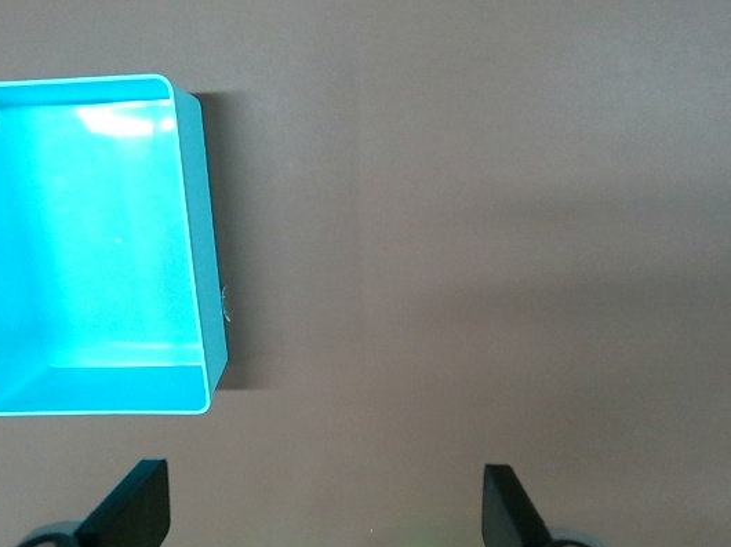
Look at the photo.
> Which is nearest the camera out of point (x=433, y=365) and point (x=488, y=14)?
Point (x=488, y=14).
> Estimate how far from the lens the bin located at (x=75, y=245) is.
Roughly 59.7 centimetres.
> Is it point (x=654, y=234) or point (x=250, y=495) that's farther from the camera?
Point (x=250, y=495).
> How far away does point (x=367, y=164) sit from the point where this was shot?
Roughly 56.8 centimetres.
